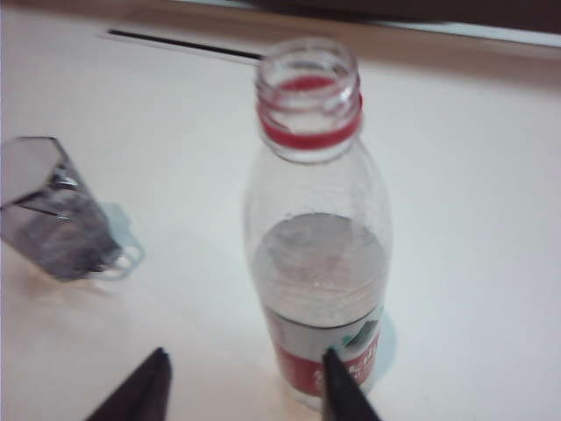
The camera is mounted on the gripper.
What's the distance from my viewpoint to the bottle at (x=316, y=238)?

Looks like 0.137 meters.

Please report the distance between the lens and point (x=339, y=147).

Estimated at 0.117 meters.

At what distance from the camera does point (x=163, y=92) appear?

0.541 meters or so.

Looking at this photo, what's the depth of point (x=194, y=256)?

That's 0.356 meters.

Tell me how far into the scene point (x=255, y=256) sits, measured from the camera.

Maybe 0.155 meters.

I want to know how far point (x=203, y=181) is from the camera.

Estimated at 0.419 meters.

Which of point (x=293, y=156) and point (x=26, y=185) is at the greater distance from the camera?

Probably point (x=26, y=185).

